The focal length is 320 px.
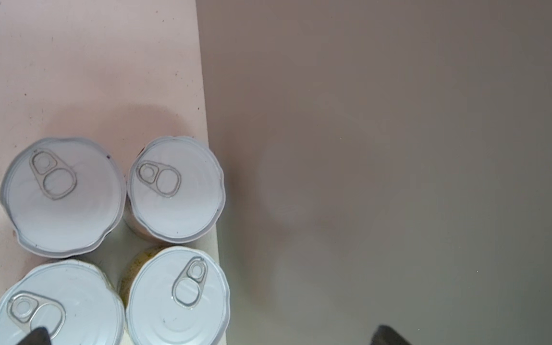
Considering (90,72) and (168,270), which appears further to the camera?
(90,72)

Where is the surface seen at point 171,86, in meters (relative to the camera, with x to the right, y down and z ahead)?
(-0.104, -0.080, 0.303)

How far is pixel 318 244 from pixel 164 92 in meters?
0.202

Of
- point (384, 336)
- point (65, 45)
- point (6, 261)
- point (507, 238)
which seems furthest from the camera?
point (65, 45)

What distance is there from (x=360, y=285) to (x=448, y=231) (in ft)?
0.165

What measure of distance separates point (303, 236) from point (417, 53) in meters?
0.106

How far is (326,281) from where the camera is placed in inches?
7.27

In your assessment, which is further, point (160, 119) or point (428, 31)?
point (160, 119)

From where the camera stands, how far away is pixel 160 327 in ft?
0.673

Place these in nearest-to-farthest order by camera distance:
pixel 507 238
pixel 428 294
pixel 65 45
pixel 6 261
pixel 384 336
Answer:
pixel 384 336
pixel 507 238
pixel 428 294
pixel 6 261
pixel 65 45

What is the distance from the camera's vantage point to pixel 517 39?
4.50 inches

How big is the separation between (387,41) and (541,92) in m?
0.058

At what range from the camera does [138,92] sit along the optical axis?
0.928 feet

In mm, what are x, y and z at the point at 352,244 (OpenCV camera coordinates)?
(35, 33, 170)

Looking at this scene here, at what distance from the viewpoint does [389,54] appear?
0.150 metres

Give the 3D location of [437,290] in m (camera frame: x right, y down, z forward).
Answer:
(0.058, 0.041, 0.137)

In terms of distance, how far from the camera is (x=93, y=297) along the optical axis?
18.5cm

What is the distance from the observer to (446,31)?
0.429 feet

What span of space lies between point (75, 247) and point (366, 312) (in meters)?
0.169

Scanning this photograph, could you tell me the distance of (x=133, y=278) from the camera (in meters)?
0.202

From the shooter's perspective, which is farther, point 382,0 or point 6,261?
point 6,261

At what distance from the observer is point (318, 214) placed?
0.620 feet
